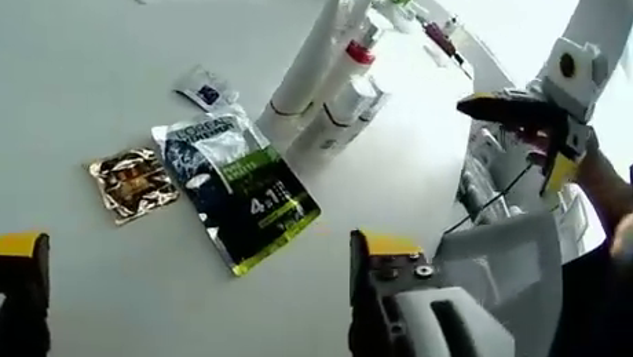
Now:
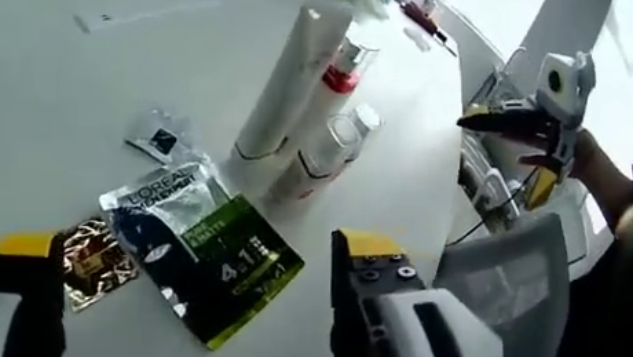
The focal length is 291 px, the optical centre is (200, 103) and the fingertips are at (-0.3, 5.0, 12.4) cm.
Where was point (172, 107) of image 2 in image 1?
[214, 72]
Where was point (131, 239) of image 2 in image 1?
[176, 165]
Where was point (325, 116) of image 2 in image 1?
[347, 78]
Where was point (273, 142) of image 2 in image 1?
[300, 105]
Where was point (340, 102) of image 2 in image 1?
[360, 70]
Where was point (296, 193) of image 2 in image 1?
[320, 142]
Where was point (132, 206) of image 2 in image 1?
[179, 140]
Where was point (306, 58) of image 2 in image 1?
[335, 27]
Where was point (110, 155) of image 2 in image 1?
[158, 100]
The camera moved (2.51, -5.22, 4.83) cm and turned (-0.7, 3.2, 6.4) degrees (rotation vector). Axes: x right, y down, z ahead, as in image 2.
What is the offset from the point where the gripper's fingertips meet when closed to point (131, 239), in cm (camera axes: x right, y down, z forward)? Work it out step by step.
Match in image 1: (176, 165)
Lens distortion: too large to triangulate
Depth by eye ≈ 21.3 cm
Right of the camera ≈ -5.6 cm
Down from the camera ≈ 10.9 cm
Offset = (right, down, depth) - fingertips = (-5.6, 10.9, 21.3) - (-0.3, 5.0, 12.4) = (-5.3, 5.9, 8.9) cm
Is that point where the fingertips would close? no
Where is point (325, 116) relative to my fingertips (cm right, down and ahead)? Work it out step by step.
Match in image 1: (347, 78)
Lens distortion: too large to triangulate
Depth by eye ≈ 23.1 cm
Right of the camera ≈ 10.6 cm
Down from the camera ≈ 1.1 cm
Offset = (right, down, depth) - fingertips = (10.6, 1.1, 23.1) - (-0.3, 5.0, 12.4) = (10.9, -3.9, 10.7) cm
Is that point where the fingertips would close? no
